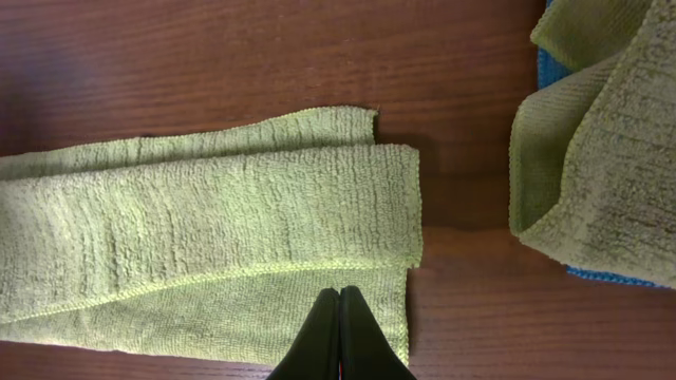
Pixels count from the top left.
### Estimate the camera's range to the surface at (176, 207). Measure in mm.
193 mm

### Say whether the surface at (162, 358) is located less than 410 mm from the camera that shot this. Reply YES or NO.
YES

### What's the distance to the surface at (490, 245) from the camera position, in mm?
161 mm

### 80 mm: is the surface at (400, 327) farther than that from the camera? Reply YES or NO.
YES

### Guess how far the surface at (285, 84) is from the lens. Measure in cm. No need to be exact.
20 cm

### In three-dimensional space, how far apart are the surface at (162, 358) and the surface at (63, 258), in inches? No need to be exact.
4 in

